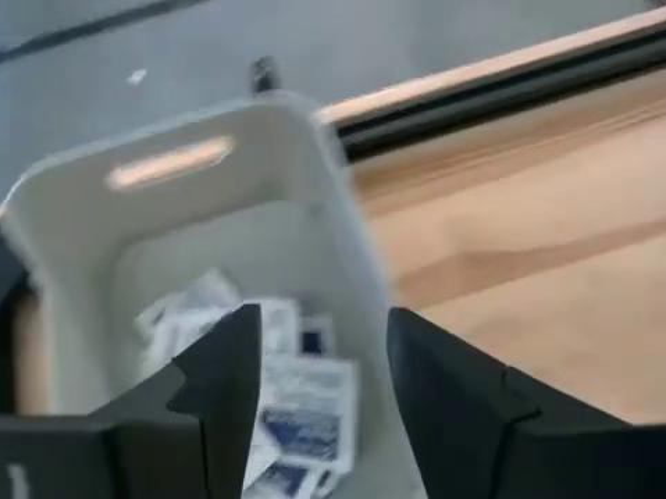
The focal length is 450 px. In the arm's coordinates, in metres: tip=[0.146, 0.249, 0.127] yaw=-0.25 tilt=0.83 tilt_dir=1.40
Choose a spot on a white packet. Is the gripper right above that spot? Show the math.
White packet: pixel (307, 384)
Where the gripper would land: (335, 407)
Offset right in the image ≈ -0.013 m
Offset up in the image ≈ 0.011 m
Image right, in the arm's axes = (cos(yaw), sin(yaw)) = (cos(-0.25), sin(-0.25)) = (0.969, -0.247)
Image up, in the arm's axes = (-sin(yaw), cos(yaw)) = (0.247, 0.969)
Move = offset right · image right + offset up · image up = -0.013 · (0.969, -0.247) + 0.011 · (0.247, 0.969) = (-0.010, 0.014) m
New position = tip + move = (0.146, 0.249) + (-0.010, 0.014) = (0.136, 0.263) m
Length of the move = √((-0.010)² + 0.014²) = 0.017 m
Lined up (within 0.02 m)? 0.017 < 0.02, so yes
